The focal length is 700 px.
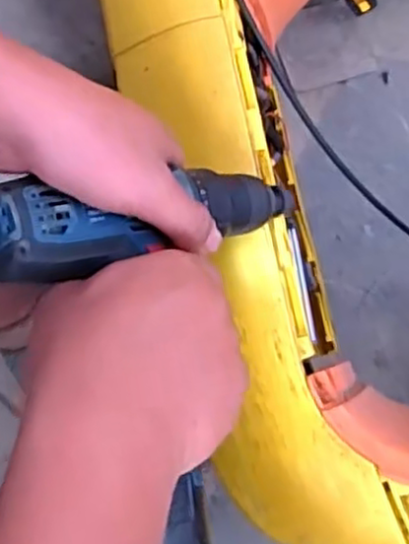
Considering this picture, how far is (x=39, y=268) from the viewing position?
0.324 m

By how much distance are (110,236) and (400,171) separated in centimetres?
47.5

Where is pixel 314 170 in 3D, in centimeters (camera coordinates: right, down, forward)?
(11.4, -10.6, 72.2)

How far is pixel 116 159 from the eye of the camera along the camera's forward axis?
1.017ft

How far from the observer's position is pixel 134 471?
248mm

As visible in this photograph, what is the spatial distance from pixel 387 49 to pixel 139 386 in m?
0.605

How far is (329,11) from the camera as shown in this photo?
29.88 inches

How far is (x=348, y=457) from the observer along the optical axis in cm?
41.3

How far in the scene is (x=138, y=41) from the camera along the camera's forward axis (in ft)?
1.623

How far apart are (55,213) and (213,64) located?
0.666 feet

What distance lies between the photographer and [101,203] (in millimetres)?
328

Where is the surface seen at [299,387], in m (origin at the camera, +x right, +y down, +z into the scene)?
(0.057, 0.069, 0.429)

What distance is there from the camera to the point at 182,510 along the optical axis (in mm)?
312

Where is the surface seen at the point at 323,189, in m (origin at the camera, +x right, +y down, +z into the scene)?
(0.124, -0.086, 0.729)

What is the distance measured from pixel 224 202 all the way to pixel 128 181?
85 mm

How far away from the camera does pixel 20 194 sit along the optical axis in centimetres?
31.5

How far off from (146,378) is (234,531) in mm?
462
